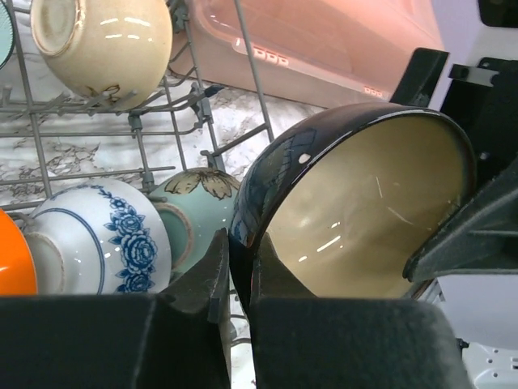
### The rack at (63, 104) - right of the hand or not? (Y/N)
N

### How far forward along the tool axis does the beige bowl at (101, 46) sit relative to the gripper's fingertips? No need to be exact. Tell me briefly.
Looks like 0.16 metres.

### Can you tell how far the rack at (63, 104) is from the camera? No need to be exact. Tell me briefly.
Looks like 0.31 metres.

### The beige bowl at (101, 46) on the left side of the tool? (Y/N)
Y

